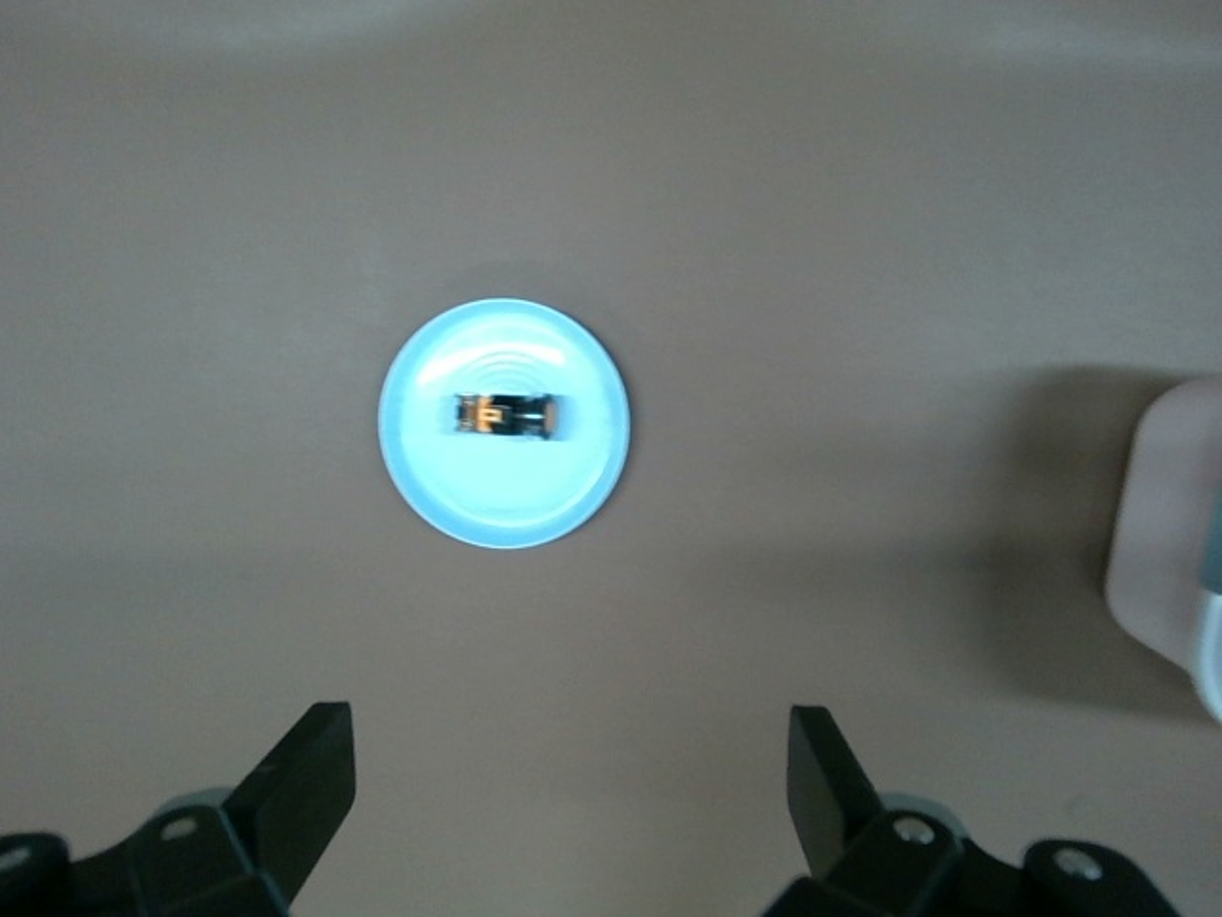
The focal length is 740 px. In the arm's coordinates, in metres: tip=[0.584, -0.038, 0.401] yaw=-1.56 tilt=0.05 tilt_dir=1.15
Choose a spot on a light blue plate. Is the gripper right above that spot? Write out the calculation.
Light blue plate: pixel (493, 491)
Where the gripper would land: (631, 513)
Gap right in the image ~ -0.105 m
Gap up in the image ~ 0.018 m
Image right, in the arm's axes = (cos(yaw), sin(yaw)) = (cos(-1.56), sin(-1.56)) = (0.011, -1.000)
Image up, in the arm's axes = (-sin(yaw), cos(yaw)) = (1.000, 0.011)
Move = gap right * image right + gap up * image up = -0.105 * (0.011, -1.000) + 0.018 * (1.000, 0.011) = (0.017, 0.105) m
Target = tip + move = (0.584, -0.038) + (0.017, 0.105) = (0.601, 0.067) m
Distance to move = sqrt(0.017**2 + 0.105**2) = 0.106 m
Lined up (within 0.02 m)? 0.106 >= 0.02, so no
